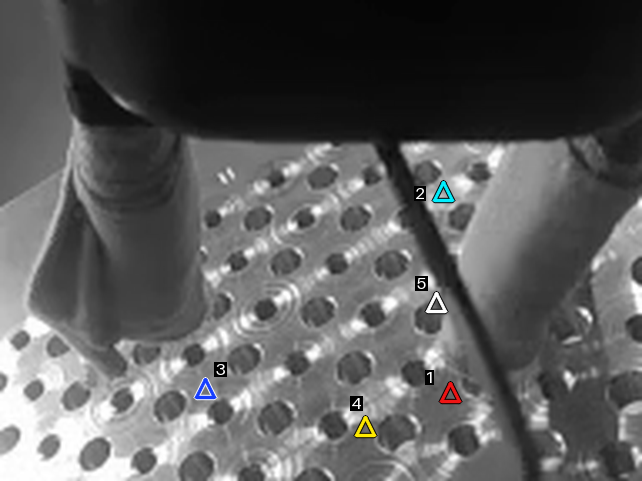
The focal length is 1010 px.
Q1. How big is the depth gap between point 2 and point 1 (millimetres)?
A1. 39

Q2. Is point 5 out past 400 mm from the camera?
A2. No

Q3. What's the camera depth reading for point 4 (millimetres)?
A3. 206

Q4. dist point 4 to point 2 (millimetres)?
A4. 64

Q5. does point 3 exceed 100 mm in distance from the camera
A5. Yes

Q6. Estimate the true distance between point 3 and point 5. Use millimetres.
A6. 56

